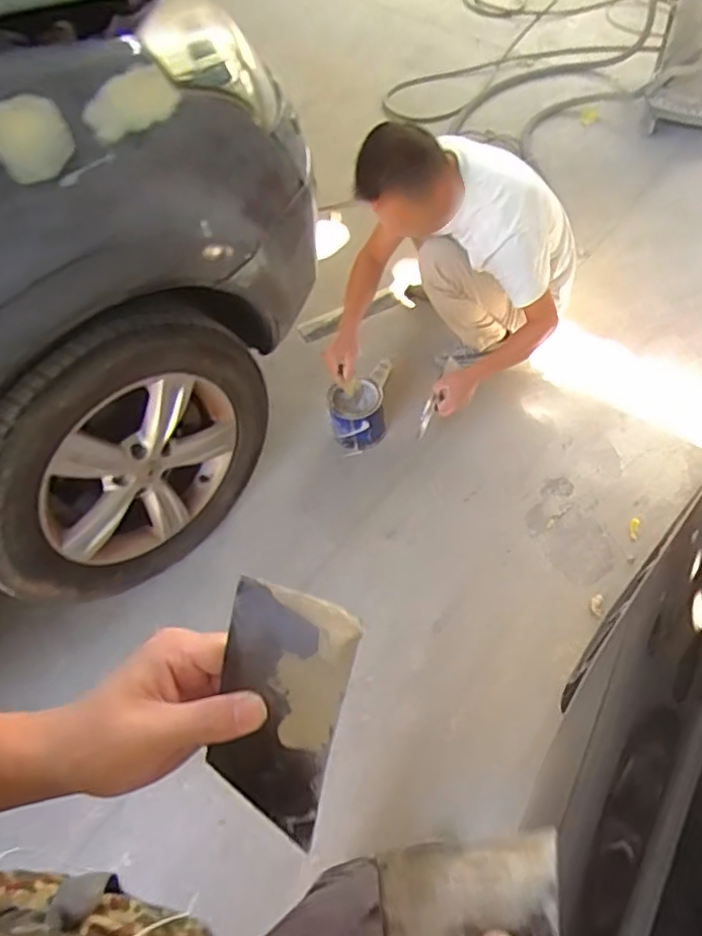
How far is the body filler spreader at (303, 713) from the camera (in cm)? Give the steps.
Edge pixels: (310, 595), (258, 812)
Actual span ≈ 11.7 cm
Apparent span = √((310 − 258)² + (812 − 595)²) = 223 px
Focal length ≈ 620 px
Depth = focal length × actual span ÷ apparent span = 620 × 11.7 ÷ 223 = 32.5 cm
